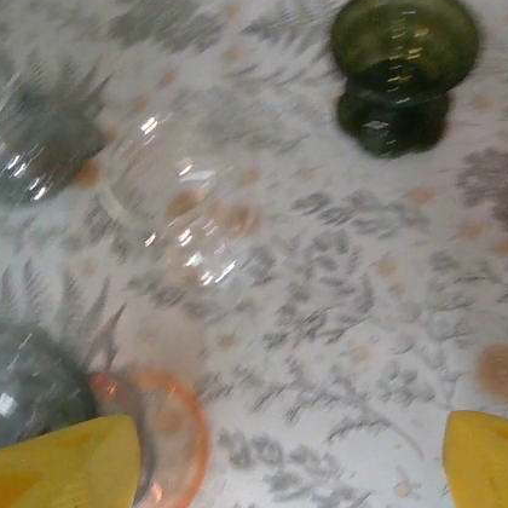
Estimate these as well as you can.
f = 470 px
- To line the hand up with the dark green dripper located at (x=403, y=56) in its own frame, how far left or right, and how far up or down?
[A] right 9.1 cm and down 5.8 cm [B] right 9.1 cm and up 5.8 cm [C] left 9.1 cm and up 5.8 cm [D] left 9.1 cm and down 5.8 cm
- B
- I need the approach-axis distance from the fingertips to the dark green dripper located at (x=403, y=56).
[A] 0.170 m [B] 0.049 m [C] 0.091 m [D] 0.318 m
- D
